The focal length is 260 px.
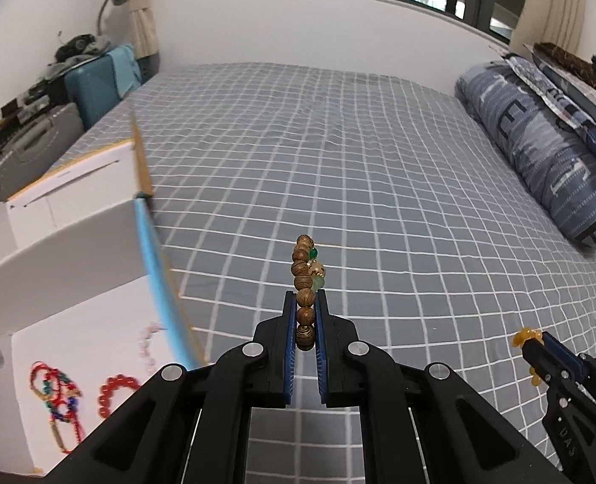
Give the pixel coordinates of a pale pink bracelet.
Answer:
(146, 340)

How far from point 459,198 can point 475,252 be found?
17.2cm

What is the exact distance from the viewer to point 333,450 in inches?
7.41

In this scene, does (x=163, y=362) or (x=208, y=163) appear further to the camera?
(x=208, y=163)

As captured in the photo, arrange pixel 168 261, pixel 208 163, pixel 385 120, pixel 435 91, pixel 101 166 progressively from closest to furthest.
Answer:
pixel 168 261 → pixel 101 166 → pixel 208 163 → pixel 385 120 → pixel 435 91

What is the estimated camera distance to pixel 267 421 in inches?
8.23

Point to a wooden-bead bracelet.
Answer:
(304,286)

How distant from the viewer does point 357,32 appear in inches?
31.25

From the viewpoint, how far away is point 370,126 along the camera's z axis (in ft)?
2.254

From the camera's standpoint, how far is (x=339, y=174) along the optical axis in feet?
1.644

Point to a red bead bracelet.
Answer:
(115, 391)

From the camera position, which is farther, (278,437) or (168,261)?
(168,261)

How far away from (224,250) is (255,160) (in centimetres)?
25.0

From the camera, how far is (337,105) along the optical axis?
763mm

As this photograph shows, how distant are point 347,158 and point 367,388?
0.543m

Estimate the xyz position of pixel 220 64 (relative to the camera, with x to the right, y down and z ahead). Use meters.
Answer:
(-0.348, -0.779, 0.916)

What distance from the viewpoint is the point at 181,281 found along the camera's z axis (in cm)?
30.3

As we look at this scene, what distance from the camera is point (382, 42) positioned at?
0.809m

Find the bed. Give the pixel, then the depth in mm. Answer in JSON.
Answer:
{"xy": [348, 151], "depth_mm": 573}

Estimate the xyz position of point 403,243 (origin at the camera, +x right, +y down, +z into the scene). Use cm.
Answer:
(16.1, 0.2, 37.7)

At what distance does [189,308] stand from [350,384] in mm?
262
